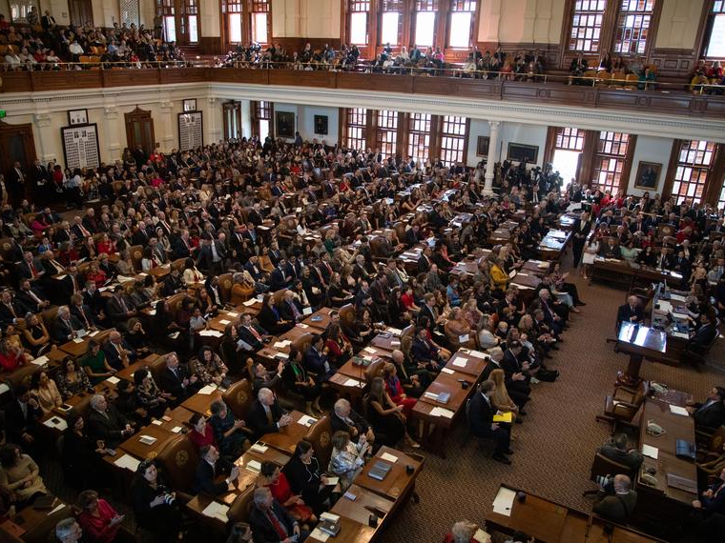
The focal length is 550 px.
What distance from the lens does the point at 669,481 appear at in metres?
6.75

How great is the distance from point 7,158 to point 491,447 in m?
18.8

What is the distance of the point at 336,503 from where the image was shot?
245 inches

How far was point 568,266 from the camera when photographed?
1598 centimetres

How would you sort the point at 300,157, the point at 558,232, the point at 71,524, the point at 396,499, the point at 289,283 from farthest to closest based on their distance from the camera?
1. the point at 300,157
2. the point at 558,232
3. the point at 289,283
4. the point at 396,499
5. the point at 71,524

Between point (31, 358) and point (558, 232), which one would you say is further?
point (558, 232)

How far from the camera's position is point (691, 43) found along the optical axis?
1985cm

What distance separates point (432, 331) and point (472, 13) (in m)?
18.6

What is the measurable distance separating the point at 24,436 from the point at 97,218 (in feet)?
36.9

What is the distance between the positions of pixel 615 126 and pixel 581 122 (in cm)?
109

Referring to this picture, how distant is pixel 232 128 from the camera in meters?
29.4

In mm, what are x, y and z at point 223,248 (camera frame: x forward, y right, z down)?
(13442, -3399, -573)

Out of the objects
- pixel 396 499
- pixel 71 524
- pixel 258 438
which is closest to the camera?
pixel 71 524

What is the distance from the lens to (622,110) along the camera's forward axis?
17704mm

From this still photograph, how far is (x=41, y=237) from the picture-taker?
12933 millimetres

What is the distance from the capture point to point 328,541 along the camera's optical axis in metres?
5.61

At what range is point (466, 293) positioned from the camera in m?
11.4

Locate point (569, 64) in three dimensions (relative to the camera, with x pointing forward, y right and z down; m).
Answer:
(22.08, 8.37, -8.37)

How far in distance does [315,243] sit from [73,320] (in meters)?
6.04

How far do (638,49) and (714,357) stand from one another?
14.3 meters

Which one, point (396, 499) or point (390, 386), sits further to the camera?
point (390, 386)

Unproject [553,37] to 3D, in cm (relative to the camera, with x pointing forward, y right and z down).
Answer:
(2227, 778, -953)
